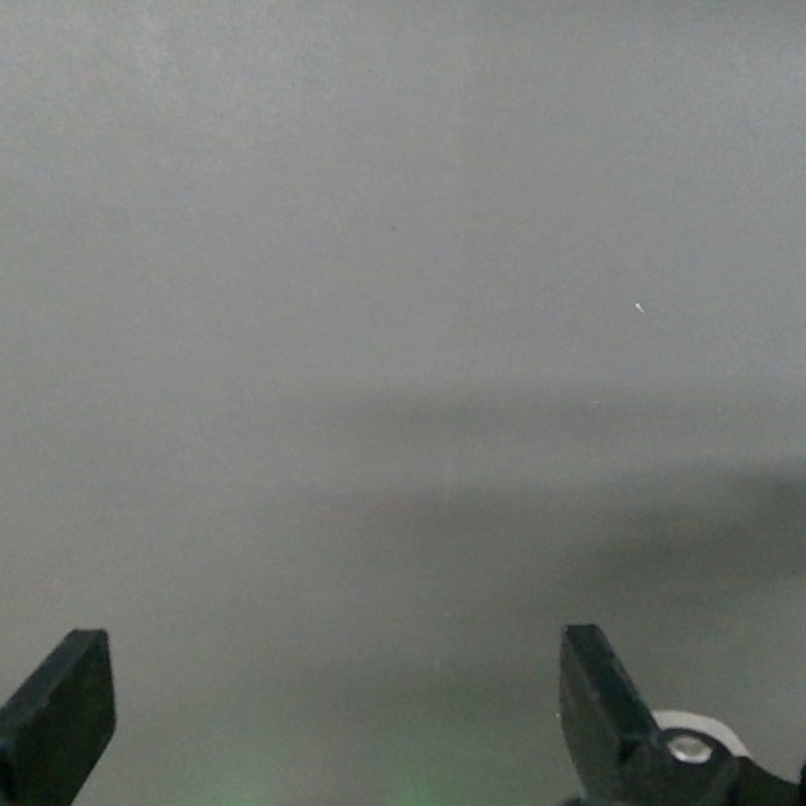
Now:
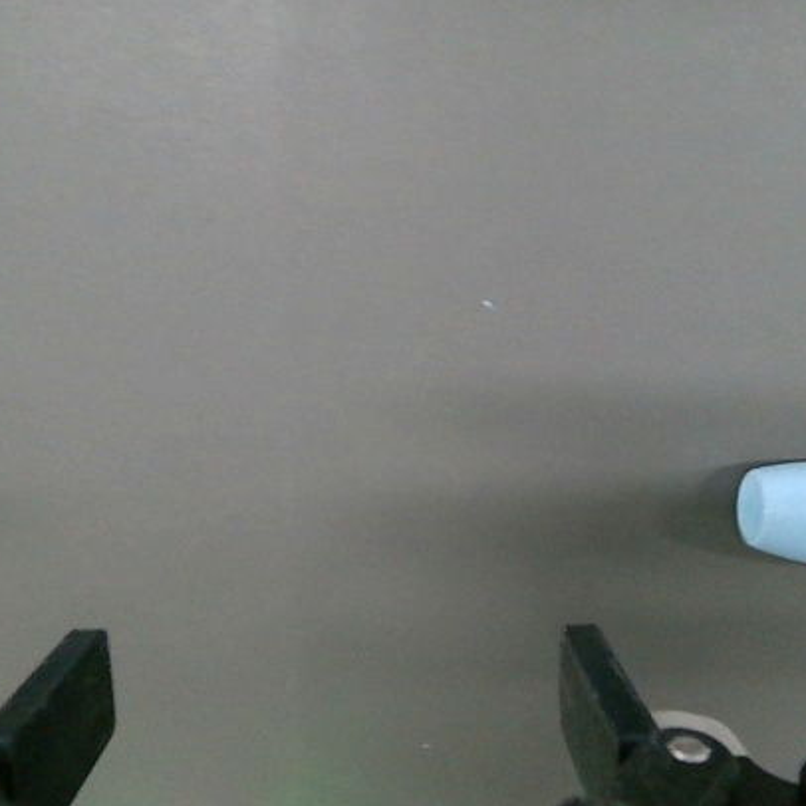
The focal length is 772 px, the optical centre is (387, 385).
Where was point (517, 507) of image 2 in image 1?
[654, 491]
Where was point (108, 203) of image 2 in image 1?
[298, 213]
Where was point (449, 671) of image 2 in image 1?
hidden
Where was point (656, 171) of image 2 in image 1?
[788, 191]
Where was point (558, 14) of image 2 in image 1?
[714, 51]
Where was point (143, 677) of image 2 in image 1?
[299, 666]
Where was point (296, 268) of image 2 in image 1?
[471, 275]
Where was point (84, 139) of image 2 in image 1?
[279, 152]
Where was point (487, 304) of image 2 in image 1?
[639, 308]
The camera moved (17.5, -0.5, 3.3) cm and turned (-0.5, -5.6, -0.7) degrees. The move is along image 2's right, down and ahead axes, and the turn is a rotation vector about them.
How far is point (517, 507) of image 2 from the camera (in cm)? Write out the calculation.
Match in image 1: (654, 491)
Lens distortion: small
Corrected for the turn = (654, 491) rotated by (0.5, 5.6, 0.7) degrees = (740, 492)
Disparity in x = 740 − 517 = 223 px
Pixels from centre = 740 − 387 = 353 px
Depth = (focal length × move right − pixels from centre × move ahead) ÷ disparity = (772 × 17.5 − 353 × 3.3) ÷ 223 = (13510 − 1164.9) ÷ 223 = 12345.1 ÷ 223 = 55.4 cm
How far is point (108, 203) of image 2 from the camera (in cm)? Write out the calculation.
Match in image 1: (298, 213)
Lens distortion: small
Corrected for the turn = (298, 213) rotated by (0.5, 5.6, 0.7) degrees = (376, 206)
Disparity in x = 376 − 108 = 268 px
Pixels from centre = 376 − 387 = -11 px
Depth = (focal length × move right − pixels from centre × move ahead) ÷ disparity = (772 × 17.5 − (-11) × 3.3) ÷ 268 = (13510 − (-36.3)) ÷ 268 = 13546.3 ÷ 268 = 50.5 cm
